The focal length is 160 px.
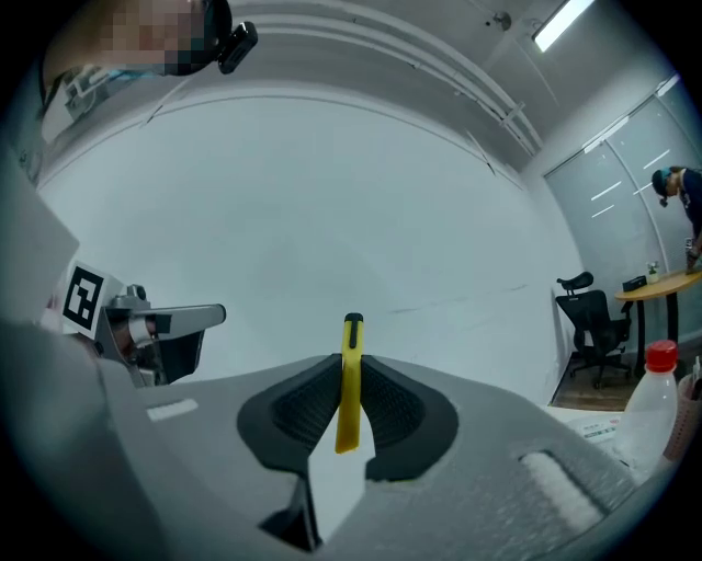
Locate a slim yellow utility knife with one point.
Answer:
(348,377)

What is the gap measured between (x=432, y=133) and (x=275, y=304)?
4.322 ft

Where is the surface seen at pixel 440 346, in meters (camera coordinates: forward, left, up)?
(0.441, -0.263, -0.208)

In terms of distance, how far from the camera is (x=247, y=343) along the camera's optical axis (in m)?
0.314

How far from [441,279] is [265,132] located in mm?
846

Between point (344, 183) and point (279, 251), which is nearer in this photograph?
point (279, 251)

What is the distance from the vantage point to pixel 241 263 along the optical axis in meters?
0.353

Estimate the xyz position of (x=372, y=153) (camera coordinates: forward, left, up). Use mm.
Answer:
(580, -81, 503)

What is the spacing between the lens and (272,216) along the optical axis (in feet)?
1.324

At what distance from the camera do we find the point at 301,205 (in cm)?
43.4

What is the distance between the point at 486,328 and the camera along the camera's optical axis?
0.519 metres

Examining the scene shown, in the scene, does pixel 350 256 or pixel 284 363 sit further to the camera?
pixel 350 256

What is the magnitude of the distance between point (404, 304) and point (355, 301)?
14.0 cm

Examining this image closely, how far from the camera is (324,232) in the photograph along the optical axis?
431 millimetres

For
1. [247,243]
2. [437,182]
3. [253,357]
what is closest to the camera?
[253,357]

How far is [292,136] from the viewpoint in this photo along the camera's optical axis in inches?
19.63

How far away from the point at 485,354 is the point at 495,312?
182mm

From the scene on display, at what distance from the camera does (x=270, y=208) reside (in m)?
0.407
